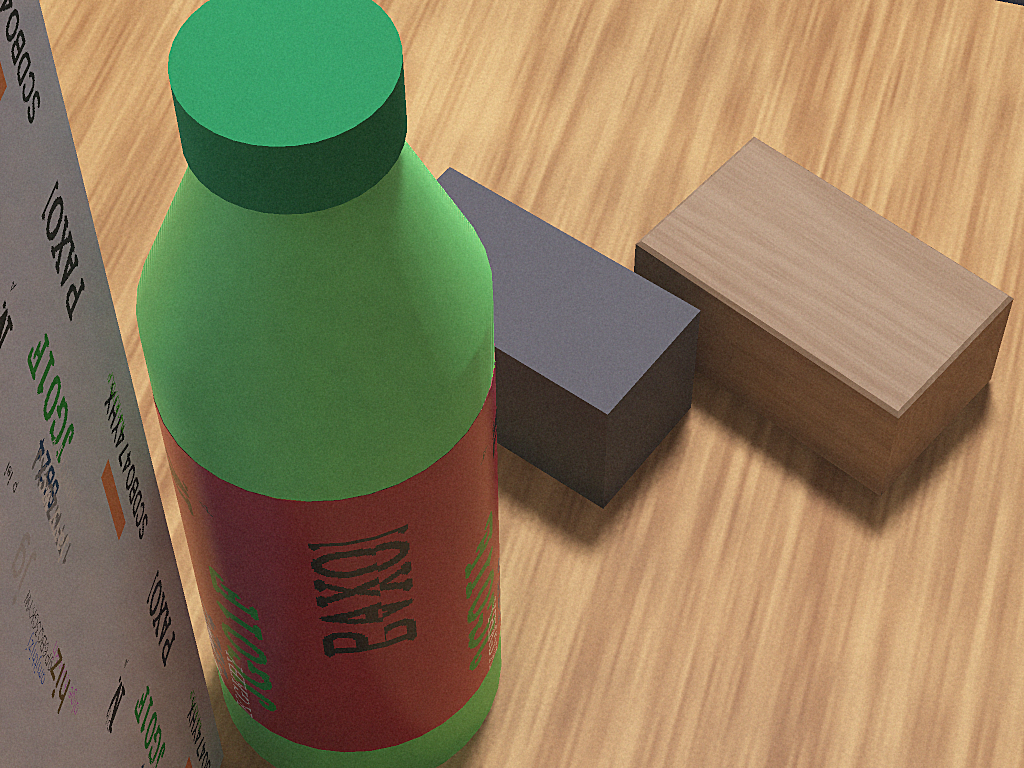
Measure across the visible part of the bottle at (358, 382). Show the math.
True size ≈ 5.0 cm
Edges: (152, 387), (495, 380)
Apparent size = √((495 − 152)² + (387 − 380)²) = 343 px
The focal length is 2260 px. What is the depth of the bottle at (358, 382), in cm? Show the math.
Depth = focal length × true size ÷ apparent size = 2260 × 5.0 ÷ 343 = 32.9 cm
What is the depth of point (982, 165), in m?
0.487
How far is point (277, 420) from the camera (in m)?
0.311
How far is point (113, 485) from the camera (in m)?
0.311
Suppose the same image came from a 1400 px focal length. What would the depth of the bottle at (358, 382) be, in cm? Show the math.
Depth = focal length × true size ÷ apparent size = 1400 × 5.0 ÷ 343 = 20.4 cm
